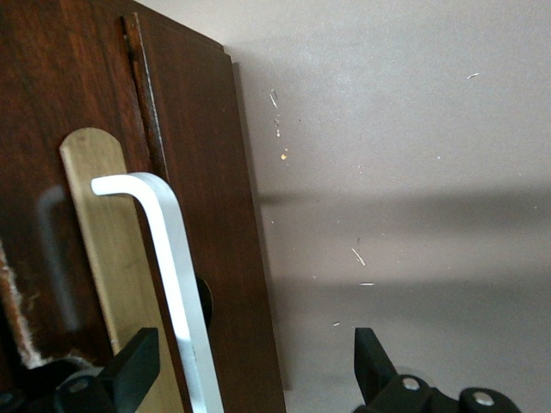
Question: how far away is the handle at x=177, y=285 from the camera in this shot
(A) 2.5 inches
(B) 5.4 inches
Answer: B

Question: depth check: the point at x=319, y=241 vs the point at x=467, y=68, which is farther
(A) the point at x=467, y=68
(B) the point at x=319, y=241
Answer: B

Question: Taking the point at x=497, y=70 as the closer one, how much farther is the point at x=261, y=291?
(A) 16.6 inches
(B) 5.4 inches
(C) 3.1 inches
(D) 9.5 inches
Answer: C

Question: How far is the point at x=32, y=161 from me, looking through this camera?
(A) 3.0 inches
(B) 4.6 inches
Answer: B

